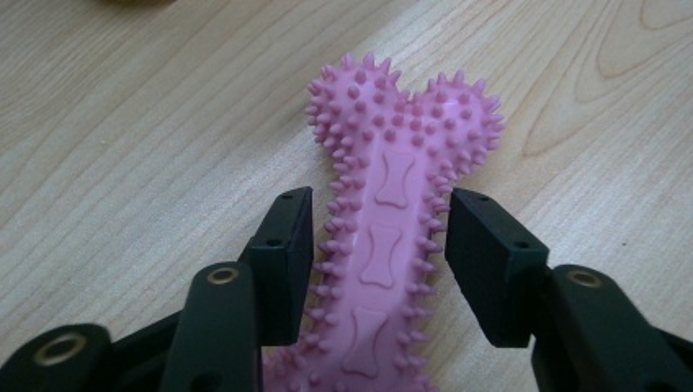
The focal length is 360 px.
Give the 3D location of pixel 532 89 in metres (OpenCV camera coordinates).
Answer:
(0.070, -0.040, 0.132)

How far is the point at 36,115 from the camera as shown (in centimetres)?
12.8

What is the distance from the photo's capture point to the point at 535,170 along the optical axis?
0.12m

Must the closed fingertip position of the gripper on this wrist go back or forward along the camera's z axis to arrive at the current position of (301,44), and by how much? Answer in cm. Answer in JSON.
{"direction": "forward", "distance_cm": 2.3}

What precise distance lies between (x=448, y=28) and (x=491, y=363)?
0.12 meters

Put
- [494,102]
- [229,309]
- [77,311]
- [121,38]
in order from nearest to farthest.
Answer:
[229,309]
[494,102]
[77,311]
[121,38]

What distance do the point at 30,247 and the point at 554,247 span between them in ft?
0.58

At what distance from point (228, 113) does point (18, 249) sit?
8.2 cm

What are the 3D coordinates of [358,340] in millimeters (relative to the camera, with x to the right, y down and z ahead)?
(2, 29, 72)

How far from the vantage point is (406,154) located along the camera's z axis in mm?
83

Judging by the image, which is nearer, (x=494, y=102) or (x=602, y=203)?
(x=494, y=102)

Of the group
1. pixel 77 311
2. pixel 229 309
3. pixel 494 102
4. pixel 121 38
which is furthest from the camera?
pixel 121 38

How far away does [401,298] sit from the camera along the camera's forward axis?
75mm

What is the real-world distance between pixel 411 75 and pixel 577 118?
0.06 metres

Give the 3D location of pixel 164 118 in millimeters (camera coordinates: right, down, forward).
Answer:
(-67, -28, 129)

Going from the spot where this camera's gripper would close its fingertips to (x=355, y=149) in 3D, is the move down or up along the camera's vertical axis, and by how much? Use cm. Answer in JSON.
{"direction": "up", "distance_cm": 1.9}

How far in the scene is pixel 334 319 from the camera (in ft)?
0.24

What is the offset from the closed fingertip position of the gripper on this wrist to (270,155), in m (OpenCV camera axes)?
(-0.037, -0.022, 0.013)

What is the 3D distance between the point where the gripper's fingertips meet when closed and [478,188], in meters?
0.04

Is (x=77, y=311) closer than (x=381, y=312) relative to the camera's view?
No

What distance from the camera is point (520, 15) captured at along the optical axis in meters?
0.14

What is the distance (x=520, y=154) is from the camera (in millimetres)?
126

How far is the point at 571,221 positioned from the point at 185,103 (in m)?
0.14

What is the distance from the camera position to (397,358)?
71mm

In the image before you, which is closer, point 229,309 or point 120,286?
point 229,309

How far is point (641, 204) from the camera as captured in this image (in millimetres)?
122
